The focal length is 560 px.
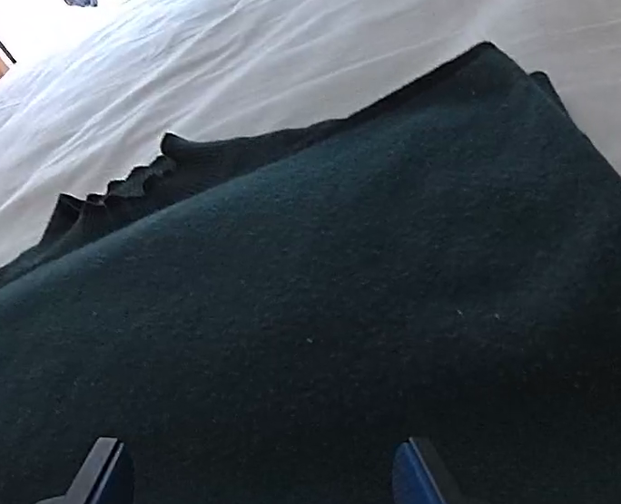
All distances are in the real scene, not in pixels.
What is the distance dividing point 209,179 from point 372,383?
0.170 m

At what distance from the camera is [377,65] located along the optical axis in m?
0.336

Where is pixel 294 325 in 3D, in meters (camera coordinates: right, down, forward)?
(-0.005, 0.024, 0.182)

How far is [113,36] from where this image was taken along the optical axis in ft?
2.839

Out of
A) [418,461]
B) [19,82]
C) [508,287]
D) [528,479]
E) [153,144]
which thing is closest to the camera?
[418,461]

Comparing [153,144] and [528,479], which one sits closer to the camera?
[528,479]

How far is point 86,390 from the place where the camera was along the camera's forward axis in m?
0.200

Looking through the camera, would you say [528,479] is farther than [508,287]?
No

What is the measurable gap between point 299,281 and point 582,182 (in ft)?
0.347

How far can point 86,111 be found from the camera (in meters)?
0.552

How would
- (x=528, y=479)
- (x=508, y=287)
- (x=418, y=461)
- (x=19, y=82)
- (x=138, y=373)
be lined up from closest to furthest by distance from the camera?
(x=418, y=461)
(x=528, y=479)
(x=508, y=287)
(x=138, y=373)
(x=19, y=82)

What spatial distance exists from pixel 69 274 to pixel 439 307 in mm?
183

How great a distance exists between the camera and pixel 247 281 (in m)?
0.208

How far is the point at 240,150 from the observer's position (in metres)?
0.295

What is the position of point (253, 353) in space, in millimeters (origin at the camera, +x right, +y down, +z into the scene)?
(-18, 33, 180)

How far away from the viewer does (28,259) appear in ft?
1.054

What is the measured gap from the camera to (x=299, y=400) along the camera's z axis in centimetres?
16.2

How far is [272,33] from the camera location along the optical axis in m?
0.468

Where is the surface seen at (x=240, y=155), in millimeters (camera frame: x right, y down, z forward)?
(-37, -51, 292)

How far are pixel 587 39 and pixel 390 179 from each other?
0.534ft

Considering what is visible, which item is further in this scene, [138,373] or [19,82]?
[19,82]

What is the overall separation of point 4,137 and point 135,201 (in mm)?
492

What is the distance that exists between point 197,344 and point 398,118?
136 millimetres
